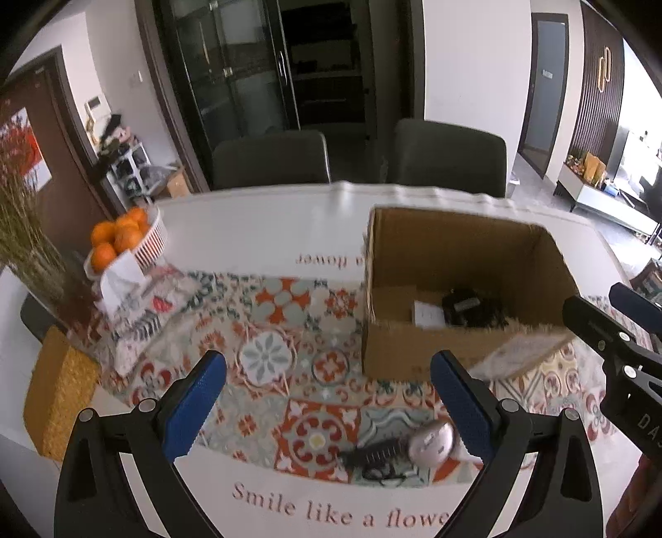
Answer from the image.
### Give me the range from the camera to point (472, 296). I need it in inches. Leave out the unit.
12.4

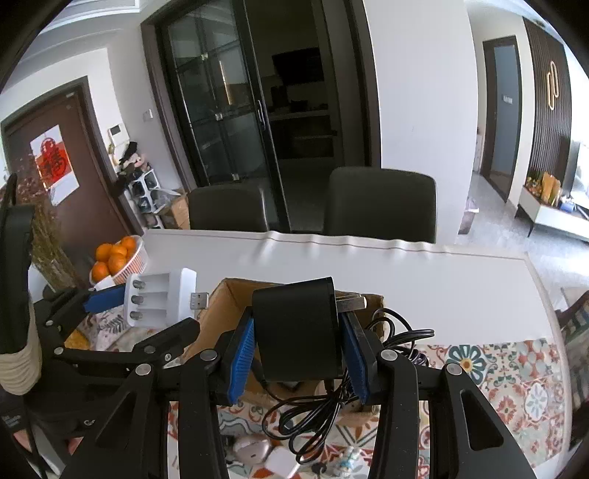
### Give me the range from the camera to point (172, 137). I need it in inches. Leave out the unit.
57.6

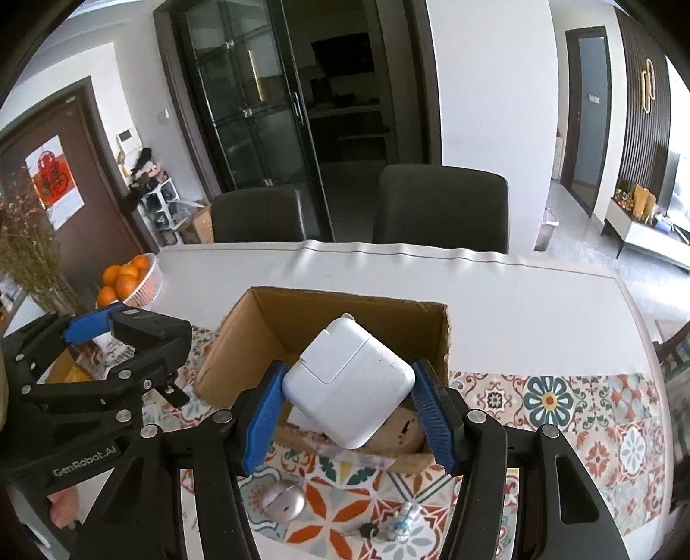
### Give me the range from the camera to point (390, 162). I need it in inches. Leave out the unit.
58.1

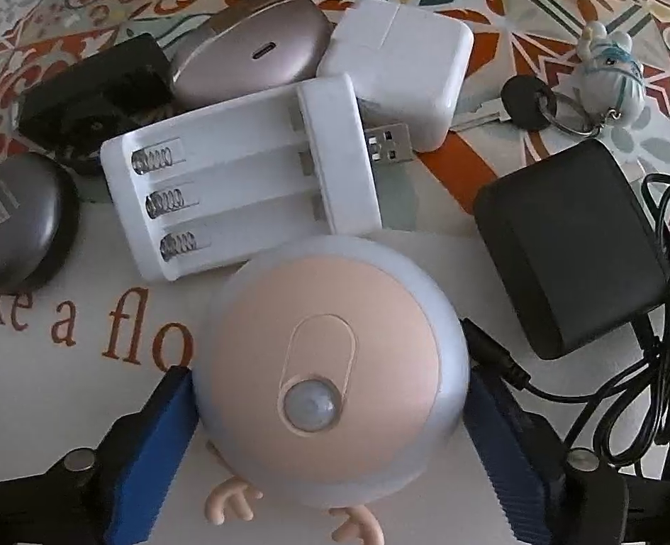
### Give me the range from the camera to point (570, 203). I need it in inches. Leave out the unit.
4.2

